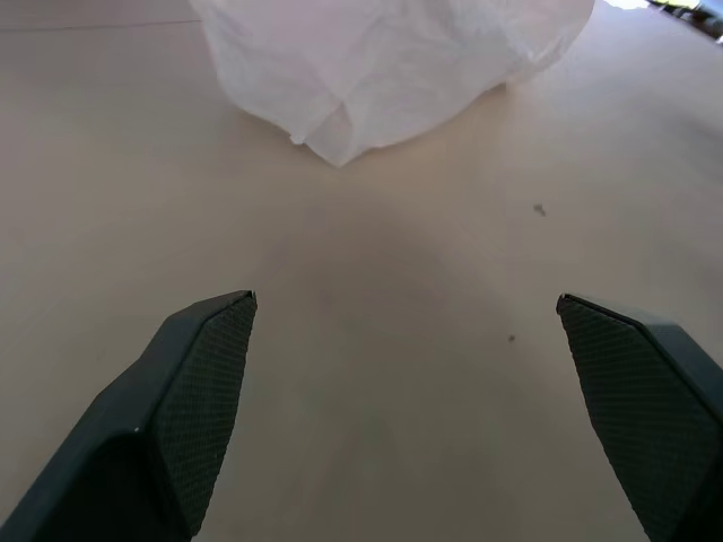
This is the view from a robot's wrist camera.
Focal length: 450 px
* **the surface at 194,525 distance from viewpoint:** 6.8cm
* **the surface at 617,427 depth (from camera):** 7.9cm
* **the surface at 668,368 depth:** 6.7cm
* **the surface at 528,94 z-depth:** 29.5cm
